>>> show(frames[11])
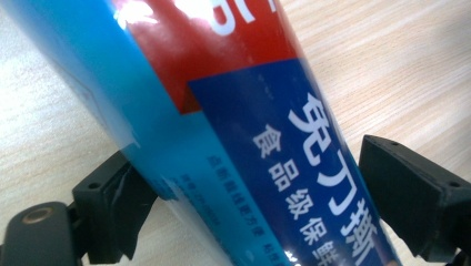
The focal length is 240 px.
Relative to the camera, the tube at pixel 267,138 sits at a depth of 2.0 in.
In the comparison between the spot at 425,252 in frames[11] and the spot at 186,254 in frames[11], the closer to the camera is the spot at 425,252 in frames[11].
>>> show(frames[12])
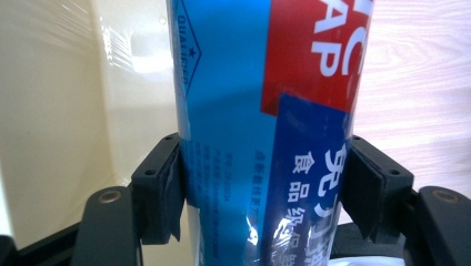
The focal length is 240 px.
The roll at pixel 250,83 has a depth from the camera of 2.3 in.
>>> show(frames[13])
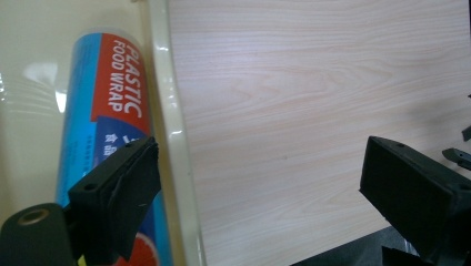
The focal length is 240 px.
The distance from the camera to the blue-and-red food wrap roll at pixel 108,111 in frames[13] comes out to 6.4 in.
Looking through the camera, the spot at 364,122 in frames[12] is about 13.4 in away.
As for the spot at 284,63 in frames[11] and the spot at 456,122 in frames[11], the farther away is the spot at 456,122 in frames[11].
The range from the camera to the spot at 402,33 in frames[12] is 13.0 in.
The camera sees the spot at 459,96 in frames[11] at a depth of 6.8 in.
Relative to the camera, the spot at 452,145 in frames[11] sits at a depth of 7.0 in.
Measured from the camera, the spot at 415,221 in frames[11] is 2.8 in away.
